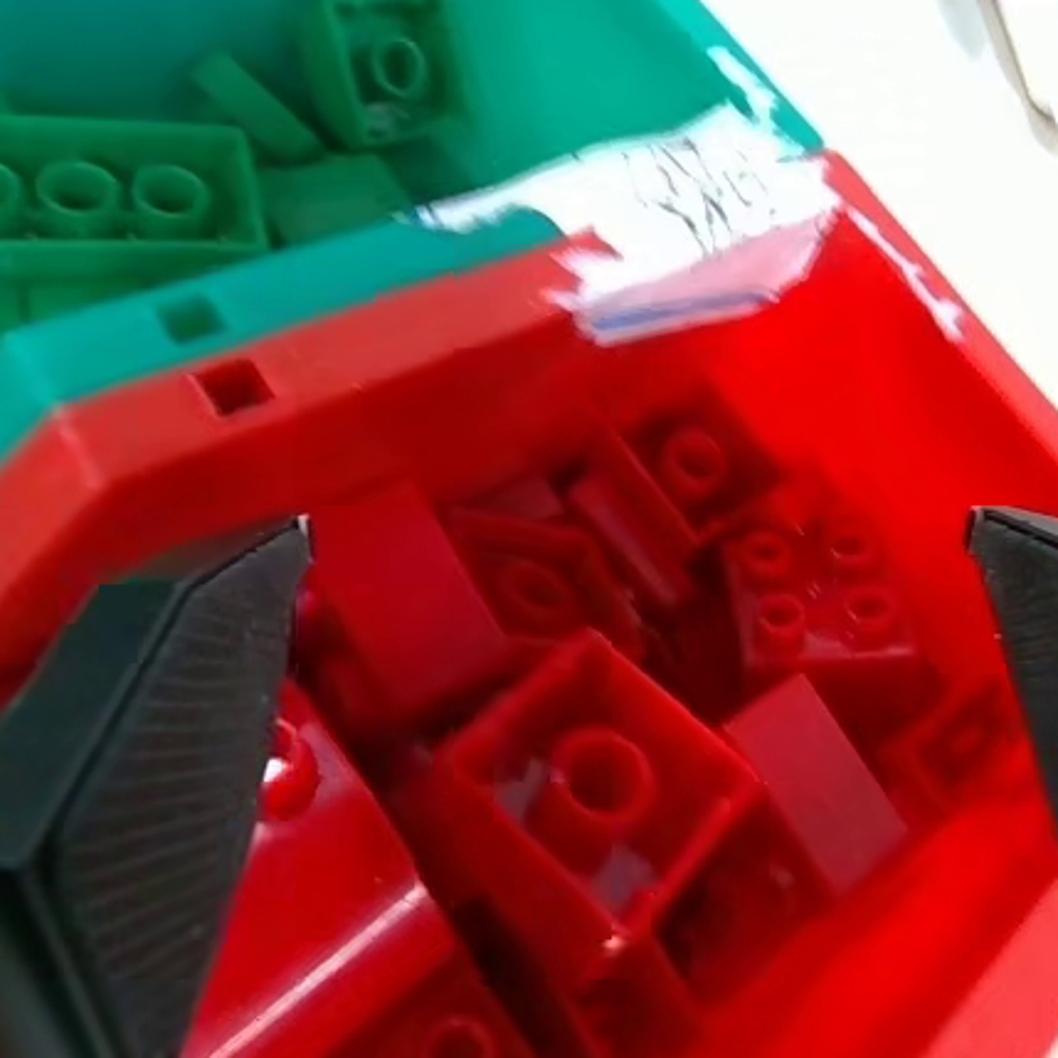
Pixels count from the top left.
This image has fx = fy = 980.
Down or up in the picture: which way must the green block at 378,48 go to end up at the red block at 410,612? Return JSON.
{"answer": "down"}
If the robot picked up the green block at 378,48 and set it down at the red block at 410,612, would the object move farther from the camera or closer to the camera? Return JSON.
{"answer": "closer"}
In terms of width, is the red block at 410,612 larger than 4.6 centimetres? Return JSON.
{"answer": false}
